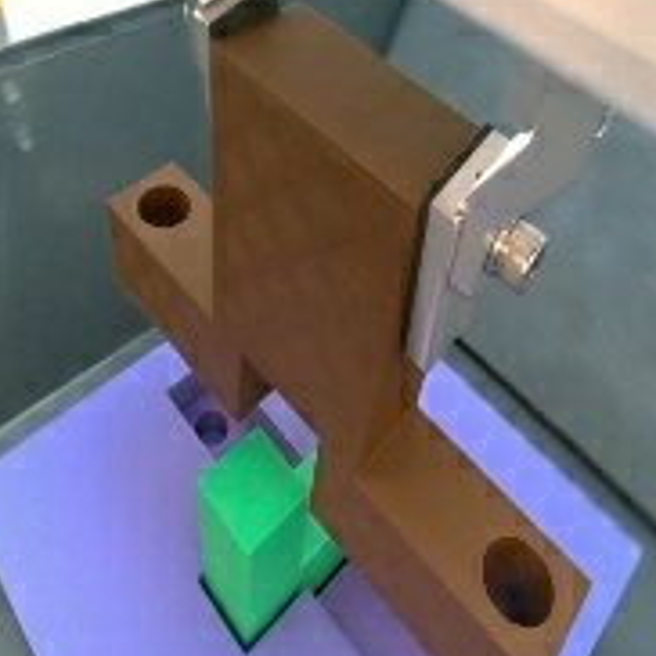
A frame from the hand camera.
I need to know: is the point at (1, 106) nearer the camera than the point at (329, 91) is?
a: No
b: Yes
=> a
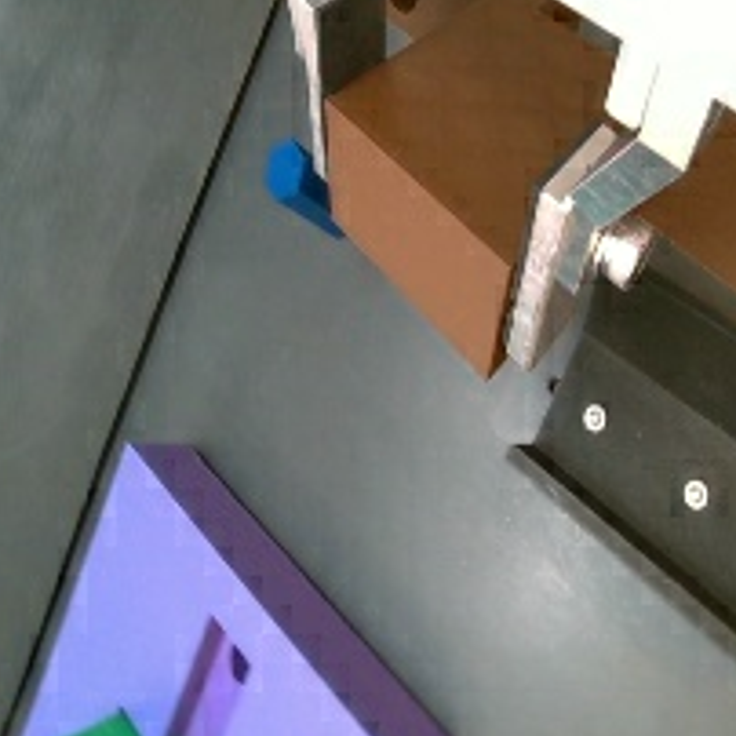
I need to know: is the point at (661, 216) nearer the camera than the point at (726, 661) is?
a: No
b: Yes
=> b
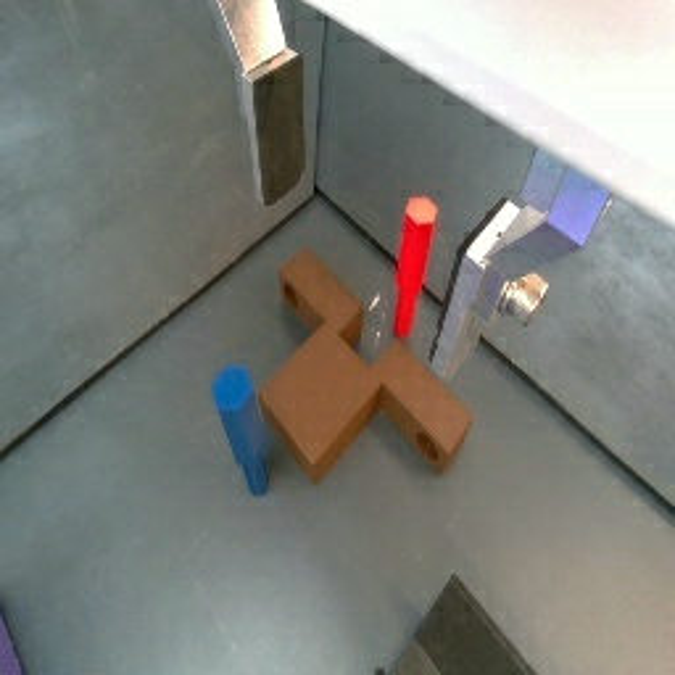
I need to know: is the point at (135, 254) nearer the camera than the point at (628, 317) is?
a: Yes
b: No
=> b
